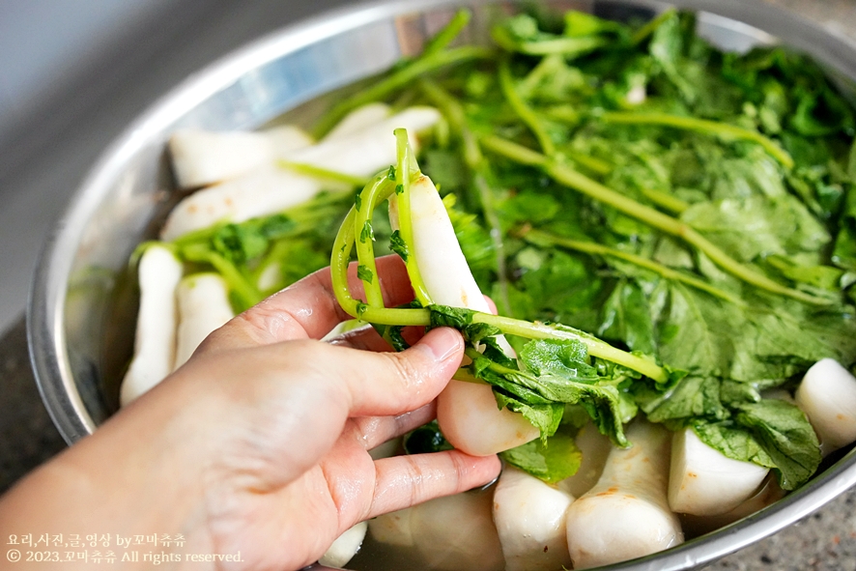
Prompt: The green leaf @ x=758, y=226 is how far from the camera in mm?
Response: 452mm

Prompt: How big is the white radish @ x=459, y=290 along its longest side in mm?
Response: 104mm

Prompt: Across, is the green stalk @ x=643, y=214 bigger than 18mm?
Response: no

Prompt: For the green stalk @ x=643, y=214 and the white radish @ x=459, y=290, whose distance to the camera is larger?
Response: the green stalk

